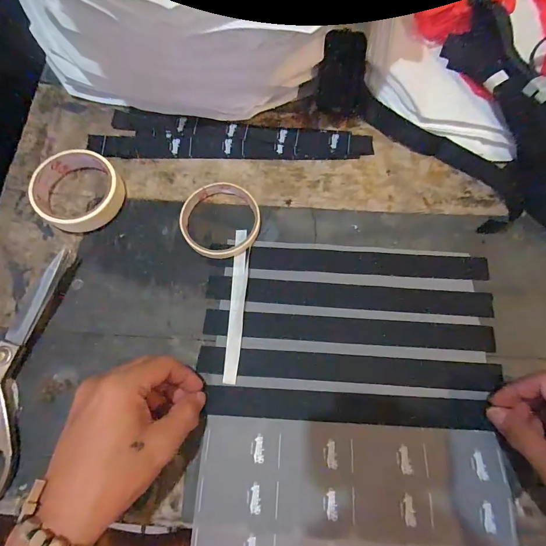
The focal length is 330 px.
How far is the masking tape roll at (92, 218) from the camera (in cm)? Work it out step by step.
Opposite edges: (27, 191), (126, 191)
Physical span: about 10.7 cm
Span in the image = 126 - 27 = 99 px
Depth = focal length * physical span / span in the image = 330 * 10.7 / 99 = 35.7 cm
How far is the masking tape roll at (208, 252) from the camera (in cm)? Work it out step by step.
Opposite edges: (179, 220), (260, 220)
Physical span: about 8.9 cm
Span in the image = 260 - 179 = 81 px
Depth = focal length * physical span / span in the image = 330 * 8.9 / 81 = 36.3 cm
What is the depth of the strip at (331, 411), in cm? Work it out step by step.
Opposite edges: (208, 399), (484, 416)
Physical span: about 25.1 cm
Span in the image = sqrt((484 - 208)^2 + (416 - 399)^2) = 277 px
Depth = focal length * physical span / span in the image = 330 * 25.1 / 277 = 29.9 cm
